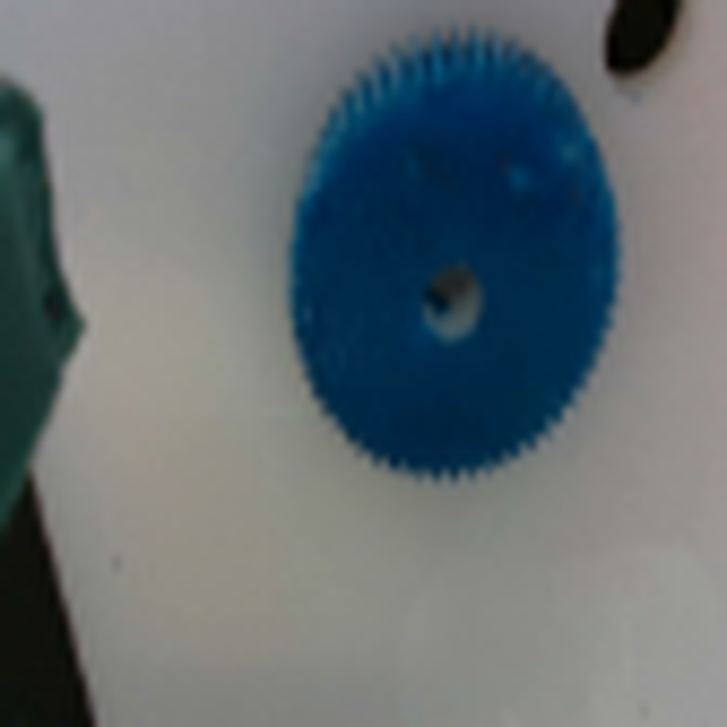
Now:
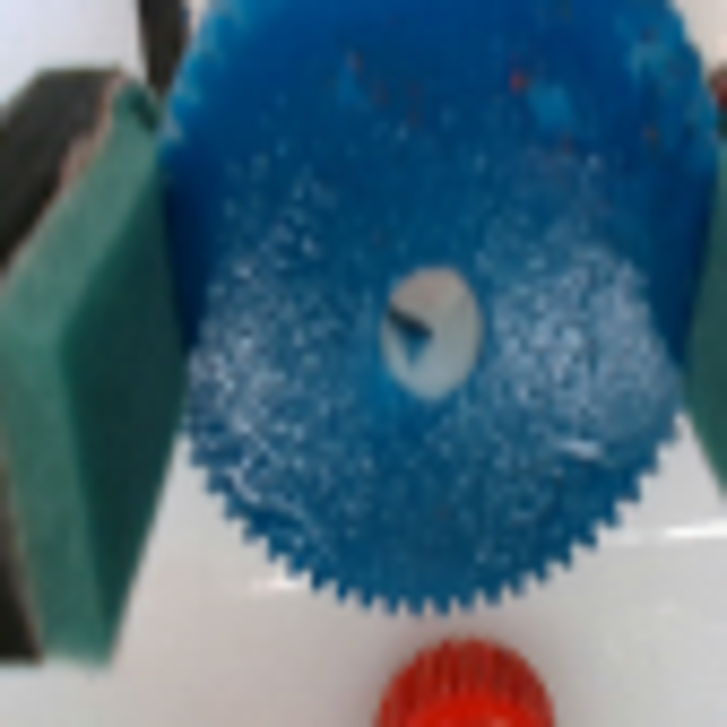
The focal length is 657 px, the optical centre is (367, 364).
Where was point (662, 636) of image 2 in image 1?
out of view
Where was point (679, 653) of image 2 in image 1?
out of view
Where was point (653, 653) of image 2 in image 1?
out of view
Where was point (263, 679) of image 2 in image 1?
out of view
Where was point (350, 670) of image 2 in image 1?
out of view
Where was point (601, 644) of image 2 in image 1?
out of view
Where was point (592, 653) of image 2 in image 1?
out of view
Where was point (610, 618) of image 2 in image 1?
out of view
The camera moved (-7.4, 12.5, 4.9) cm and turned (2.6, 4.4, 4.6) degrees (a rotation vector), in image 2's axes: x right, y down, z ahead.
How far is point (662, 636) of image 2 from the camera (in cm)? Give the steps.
Match in image 1: out of view, so can't triangulate
Depth by eye ≈ 37.9 cm
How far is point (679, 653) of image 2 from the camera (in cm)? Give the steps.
Match in image 1: out of view, so can't triangulate
Depth by eye ≈ 38.5 cm
